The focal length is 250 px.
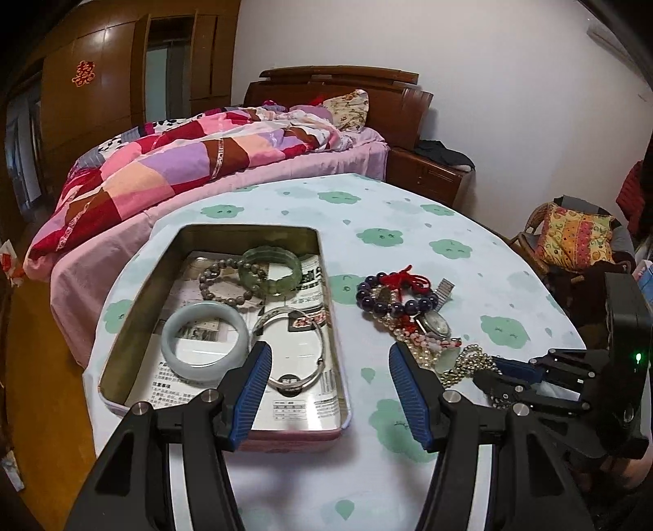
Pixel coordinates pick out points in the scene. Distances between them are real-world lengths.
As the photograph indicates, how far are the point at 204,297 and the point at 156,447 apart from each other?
0.176 m

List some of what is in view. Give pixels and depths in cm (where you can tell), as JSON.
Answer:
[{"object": "green bangle", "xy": [272, 268]}, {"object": "patchwork quilt", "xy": [184, 163], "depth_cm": 69.2}, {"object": "cushion", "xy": [571, 241]}, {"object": "silver bangle", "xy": [292, 351]}, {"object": "brown bead bracelet", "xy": [216, 282]}, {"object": "pink tin", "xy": [335, 360]}]

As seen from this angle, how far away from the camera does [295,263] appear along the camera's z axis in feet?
0.813

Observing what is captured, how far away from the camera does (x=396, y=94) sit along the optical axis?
136.0cm

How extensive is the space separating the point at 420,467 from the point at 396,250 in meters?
0.249

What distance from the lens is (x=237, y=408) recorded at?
0.231 feet

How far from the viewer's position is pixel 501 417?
0.203 feet

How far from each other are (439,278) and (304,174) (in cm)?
93.5

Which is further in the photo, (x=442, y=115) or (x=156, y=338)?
(x=442, y=115)

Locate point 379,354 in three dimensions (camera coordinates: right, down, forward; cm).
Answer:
(4.1, 6.0, 19.7)

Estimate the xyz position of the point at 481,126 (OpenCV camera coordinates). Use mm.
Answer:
(1064, -1085, 1266)

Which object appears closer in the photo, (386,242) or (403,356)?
(403,356)

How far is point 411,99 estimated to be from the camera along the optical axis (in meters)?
1.328

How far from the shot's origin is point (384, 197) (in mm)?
420

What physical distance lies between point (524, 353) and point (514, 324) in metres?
0.042

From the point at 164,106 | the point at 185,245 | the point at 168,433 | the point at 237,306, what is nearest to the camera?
the point at 168,433

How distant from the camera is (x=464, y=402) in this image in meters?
0.068

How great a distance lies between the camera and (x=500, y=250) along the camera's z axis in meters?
0.335
